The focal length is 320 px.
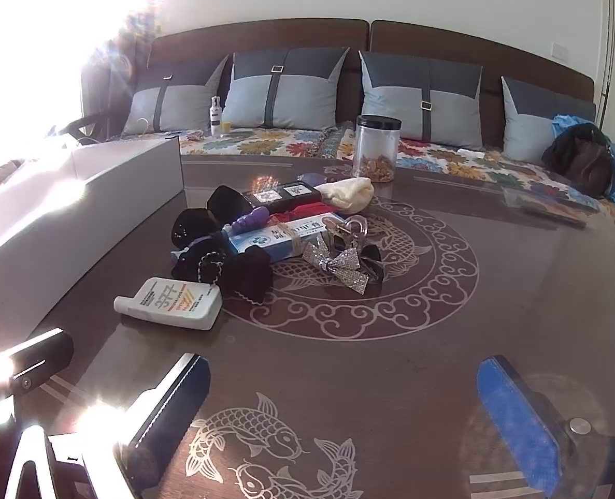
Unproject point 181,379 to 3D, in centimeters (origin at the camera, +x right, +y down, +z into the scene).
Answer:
(-4.2, 4.2, 9.3)

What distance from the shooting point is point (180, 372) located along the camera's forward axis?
97 mm

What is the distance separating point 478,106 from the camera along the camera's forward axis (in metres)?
1.228

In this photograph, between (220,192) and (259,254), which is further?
(220,192)

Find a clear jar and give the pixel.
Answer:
(376, 147)

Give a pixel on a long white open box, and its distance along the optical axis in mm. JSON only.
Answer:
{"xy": [77, 220], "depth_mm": 310}

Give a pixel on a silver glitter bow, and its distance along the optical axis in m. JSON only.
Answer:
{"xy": [341, 266], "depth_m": 0.316}

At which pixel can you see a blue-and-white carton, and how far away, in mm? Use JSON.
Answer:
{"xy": [279, 235], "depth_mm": 361}

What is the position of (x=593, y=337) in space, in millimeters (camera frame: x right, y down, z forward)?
(311, 94, 234)

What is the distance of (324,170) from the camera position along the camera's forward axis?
645 millimetres

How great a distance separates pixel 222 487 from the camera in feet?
0.495

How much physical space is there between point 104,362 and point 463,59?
5.614ft

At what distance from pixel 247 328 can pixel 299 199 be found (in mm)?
219

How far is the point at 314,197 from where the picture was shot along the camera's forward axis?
447mm

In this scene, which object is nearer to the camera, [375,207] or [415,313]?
[415,313]

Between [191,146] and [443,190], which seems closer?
[443,190]

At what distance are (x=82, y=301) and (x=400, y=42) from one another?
1609 mm

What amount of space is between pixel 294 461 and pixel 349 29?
1690 millimetres

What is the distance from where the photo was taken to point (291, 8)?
1350 mm

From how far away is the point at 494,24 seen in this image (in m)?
1.143

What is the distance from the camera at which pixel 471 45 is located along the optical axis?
1.194m

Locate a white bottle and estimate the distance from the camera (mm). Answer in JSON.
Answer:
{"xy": [170, 305], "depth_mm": 272}
